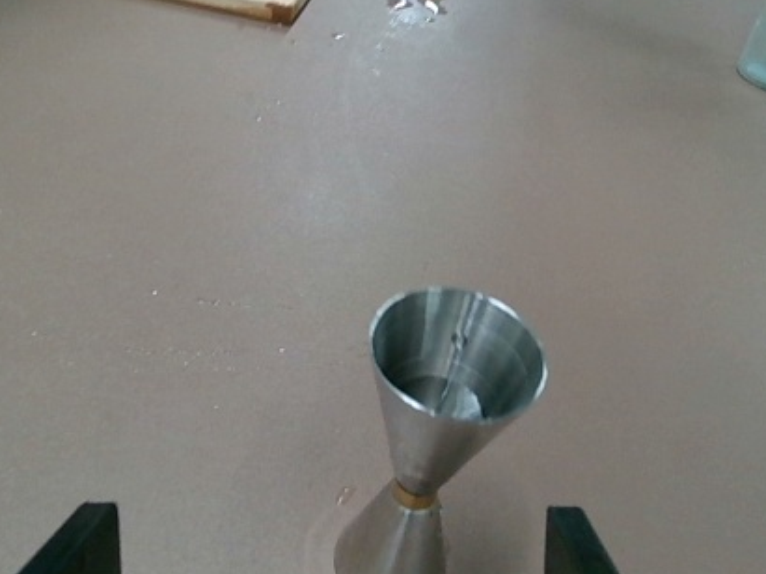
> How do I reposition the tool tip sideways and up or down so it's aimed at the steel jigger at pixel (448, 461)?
29 millimetres right; 0 millimetres up.
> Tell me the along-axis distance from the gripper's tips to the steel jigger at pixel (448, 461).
34 millimetres.
